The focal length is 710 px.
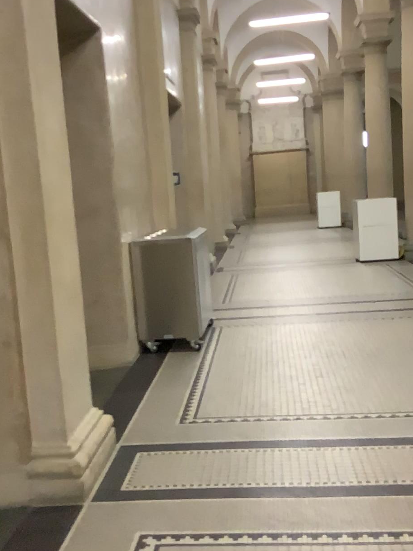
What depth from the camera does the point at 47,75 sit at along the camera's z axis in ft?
11.0

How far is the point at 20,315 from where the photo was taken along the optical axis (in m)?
3.33

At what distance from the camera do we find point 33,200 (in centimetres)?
330

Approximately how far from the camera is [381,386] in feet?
15.7

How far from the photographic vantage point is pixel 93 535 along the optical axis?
3.02 metres

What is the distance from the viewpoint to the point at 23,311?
3.33 m

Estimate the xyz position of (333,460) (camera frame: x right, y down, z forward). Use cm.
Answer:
(65, 94, 364)

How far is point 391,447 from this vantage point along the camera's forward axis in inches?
148

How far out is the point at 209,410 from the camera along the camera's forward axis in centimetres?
456

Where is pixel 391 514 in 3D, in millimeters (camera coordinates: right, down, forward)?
(779, 1010, 3036)

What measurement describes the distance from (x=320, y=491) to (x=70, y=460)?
1.21 meters

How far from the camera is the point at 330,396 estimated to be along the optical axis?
4.66 m

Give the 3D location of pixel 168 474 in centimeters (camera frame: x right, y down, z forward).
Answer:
(-19, 101, 362)
